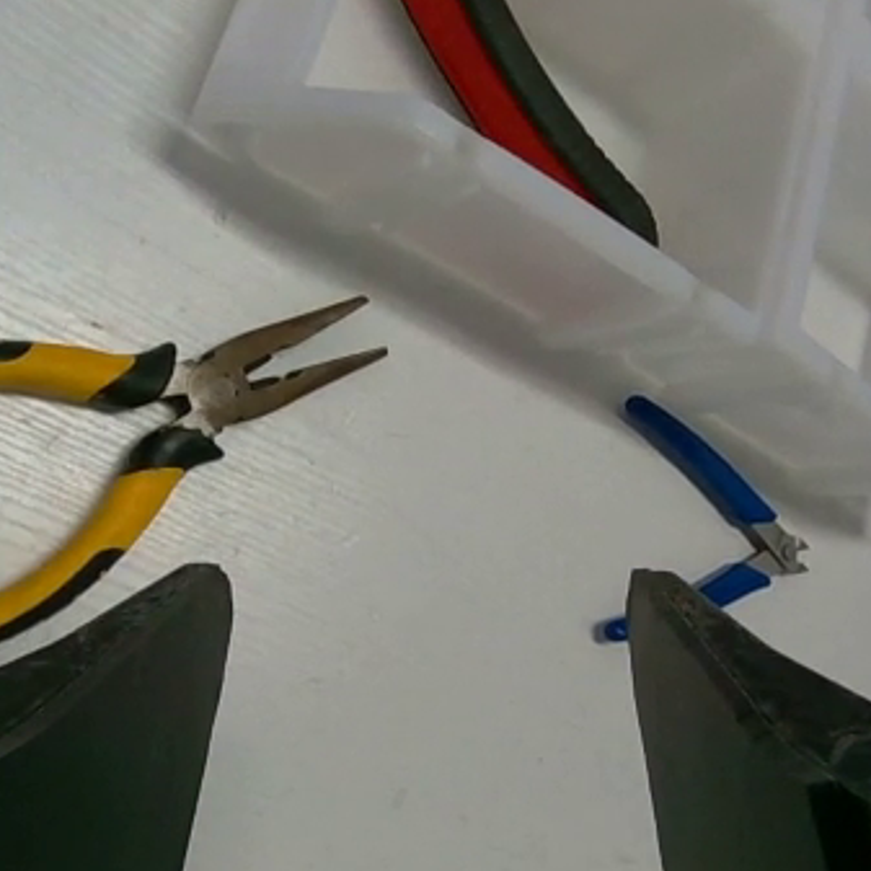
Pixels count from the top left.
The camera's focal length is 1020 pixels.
[request] Please determine whether the yellow-and-black pliers at pixel [125, 515] is within 40 cm of the gripper's fingertips in straight-line distance. Format: JSON
[reply] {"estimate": true}
[request] If the yellow-and-black pliers at pixel [125, 515] stays put, which way does the red-and-black cutter at pixel [494, 52] go to reach it, right or left? Format: JSON
[reply] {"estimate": "left"}
[request] In the frame, which way do you look from the yellow-and-black pliers at pixel [125, 515] to find the red-and-black cutter at pixel [494, 52]: down or up? Format: JSON
[reply] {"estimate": "up"}
